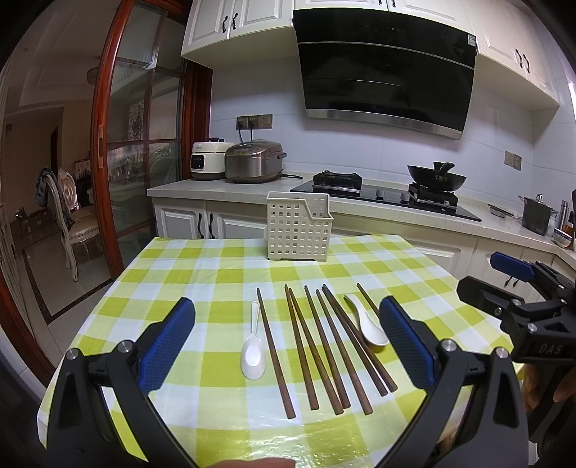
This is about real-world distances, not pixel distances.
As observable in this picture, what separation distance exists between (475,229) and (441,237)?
0.145m

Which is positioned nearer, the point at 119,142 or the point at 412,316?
the point at 412,316

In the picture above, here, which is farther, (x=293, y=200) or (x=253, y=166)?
(x=253, y=166)

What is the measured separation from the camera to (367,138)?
113.5 cm

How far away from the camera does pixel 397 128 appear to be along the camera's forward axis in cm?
105.2

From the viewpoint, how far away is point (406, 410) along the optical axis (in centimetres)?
17.0

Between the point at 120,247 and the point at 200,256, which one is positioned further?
the point at 120,247

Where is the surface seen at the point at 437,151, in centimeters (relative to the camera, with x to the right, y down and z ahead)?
(88.0, -50.3, 101.5)

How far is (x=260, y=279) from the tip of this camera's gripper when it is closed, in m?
0.321

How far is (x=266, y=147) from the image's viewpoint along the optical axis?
1011 mm

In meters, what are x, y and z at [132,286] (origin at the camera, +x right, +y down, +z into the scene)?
(-0.322, 0.102, 0.374)

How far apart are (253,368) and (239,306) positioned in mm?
138

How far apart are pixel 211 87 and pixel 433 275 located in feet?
5.624

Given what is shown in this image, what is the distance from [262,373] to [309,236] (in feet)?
1.061

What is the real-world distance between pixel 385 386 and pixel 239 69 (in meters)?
1.718

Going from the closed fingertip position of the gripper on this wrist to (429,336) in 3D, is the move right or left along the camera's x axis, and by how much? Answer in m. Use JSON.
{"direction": "right", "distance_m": 0.060}

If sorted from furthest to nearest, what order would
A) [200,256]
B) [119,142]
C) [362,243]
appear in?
[119,142]
[362,243]
[200,256]

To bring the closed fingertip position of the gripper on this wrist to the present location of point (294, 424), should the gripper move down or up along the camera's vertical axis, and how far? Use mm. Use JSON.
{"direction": "down", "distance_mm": 162}

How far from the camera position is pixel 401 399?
0.615 feet

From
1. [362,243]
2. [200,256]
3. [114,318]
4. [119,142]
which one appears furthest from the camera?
[119,142]

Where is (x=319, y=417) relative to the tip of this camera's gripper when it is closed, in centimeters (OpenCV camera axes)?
(3.5, 15.9, 4.9)

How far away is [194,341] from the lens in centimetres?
27.5

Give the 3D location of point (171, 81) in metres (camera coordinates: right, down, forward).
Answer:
(-0.781, -1.047, 1.068)

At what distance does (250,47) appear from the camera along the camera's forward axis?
0.928 m

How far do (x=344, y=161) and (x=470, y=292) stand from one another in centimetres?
123.7

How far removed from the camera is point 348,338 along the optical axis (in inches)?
11.55

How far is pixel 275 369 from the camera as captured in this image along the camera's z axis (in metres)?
0.244
